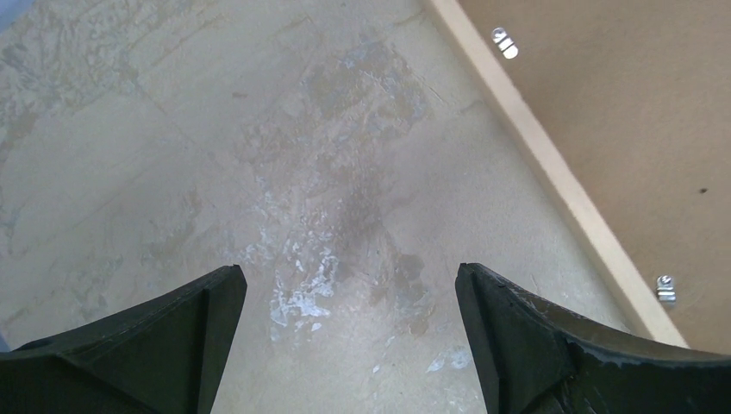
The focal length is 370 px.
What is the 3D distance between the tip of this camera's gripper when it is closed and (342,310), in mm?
131

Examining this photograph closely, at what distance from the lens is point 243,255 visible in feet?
0.919

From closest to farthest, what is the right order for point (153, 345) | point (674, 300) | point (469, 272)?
point (153, 345) → point (469, 272) → point (674, 300)

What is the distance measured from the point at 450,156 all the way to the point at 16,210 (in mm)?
358

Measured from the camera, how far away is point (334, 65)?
276 millimetres

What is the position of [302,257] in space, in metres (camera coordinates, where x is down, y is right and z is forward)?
(0.035, -0.051, 0.274)

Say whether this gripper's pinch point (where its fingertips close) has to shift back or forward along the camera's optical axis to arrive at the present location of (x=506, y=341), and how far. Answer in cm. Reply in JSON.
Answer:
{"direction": "back", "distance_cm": 4.4}

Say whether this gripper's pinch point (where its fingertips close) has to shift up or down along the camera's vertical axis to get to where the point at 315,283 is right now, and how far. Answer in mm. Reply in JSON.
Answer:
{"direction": "down", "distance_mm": 28}

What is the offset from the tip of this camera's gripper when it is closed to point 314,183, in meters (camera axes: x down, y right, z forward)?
(-0.045, -0.034, 0.127)

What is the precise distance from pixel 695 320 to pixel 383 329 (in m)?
0.204

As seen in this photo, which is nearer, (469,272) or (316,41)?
(469,272)

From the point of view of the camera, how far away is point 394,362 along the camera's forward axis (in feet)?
0.863

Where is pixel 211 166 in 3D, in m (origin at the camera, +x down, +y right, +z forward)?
(-0.034, -0.123, 0.286)

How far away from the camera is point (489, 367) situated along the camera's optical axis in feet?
0.399

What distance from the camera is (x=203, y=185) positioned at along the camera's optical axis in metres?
0.286

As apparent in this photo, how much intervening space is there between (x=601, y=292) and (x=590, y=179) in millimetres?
77

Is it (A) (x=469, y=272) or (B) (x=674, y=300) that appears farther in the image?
(B) (x=674, y=300)

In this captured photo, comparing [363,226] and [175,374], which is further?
[363,226]

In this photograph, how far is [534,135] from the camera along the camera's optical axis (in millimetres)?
256

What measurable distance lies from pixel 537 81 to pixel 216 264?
27.0 centimetres

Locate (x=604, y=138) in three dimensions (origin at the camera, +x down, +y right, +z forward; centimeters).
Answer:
(-4.9, 15.9, 25.0)

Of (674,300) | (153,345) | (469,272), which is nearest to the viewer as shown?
(153,345)

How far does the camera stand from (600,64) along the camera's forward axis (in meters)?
0.252

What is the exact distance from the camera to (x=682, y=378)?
4.7 centimetres

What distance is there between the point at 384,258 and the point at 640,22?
238 millimetres

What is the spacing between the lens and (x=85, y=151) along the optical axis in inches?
11.83

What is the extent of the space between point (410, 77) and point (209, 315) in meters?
0.215
